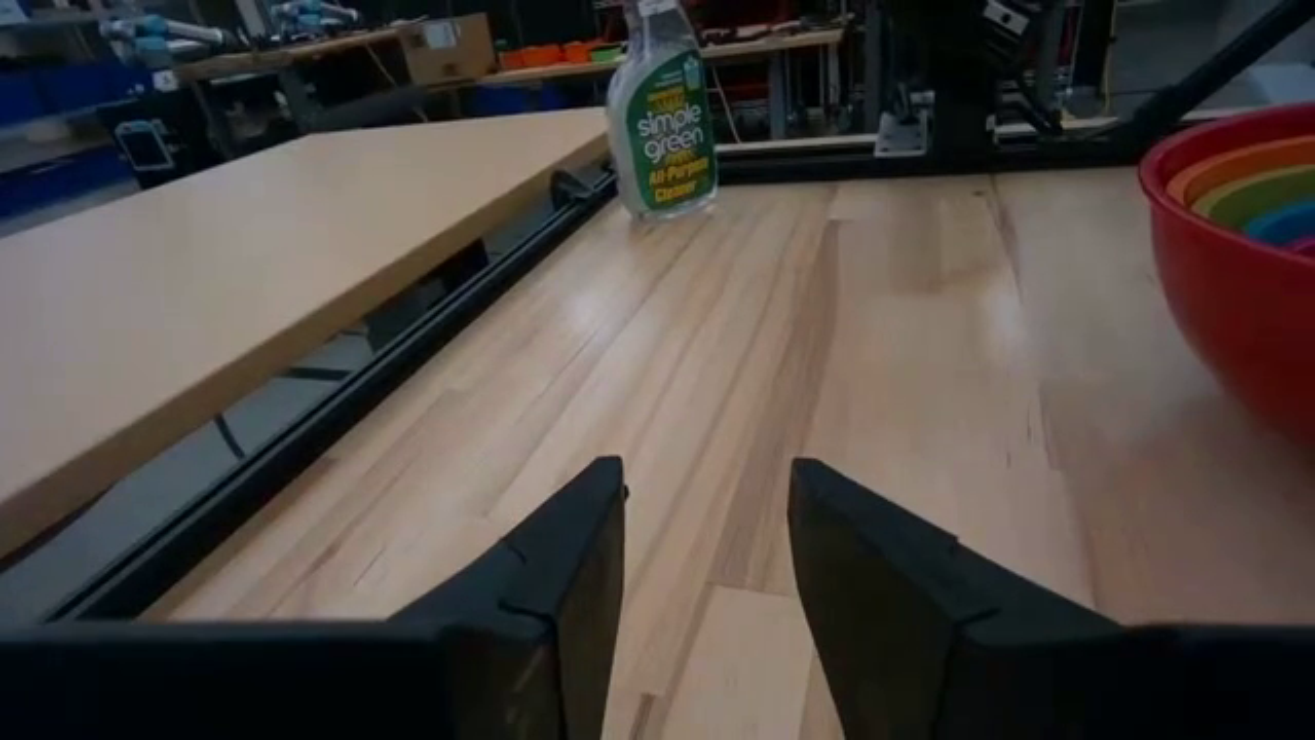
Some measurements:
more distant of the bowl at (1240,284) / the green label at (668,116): the green label
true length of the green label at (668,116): 12.7 centimetres
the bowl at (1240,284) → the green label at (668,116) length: 50.2 centimetres
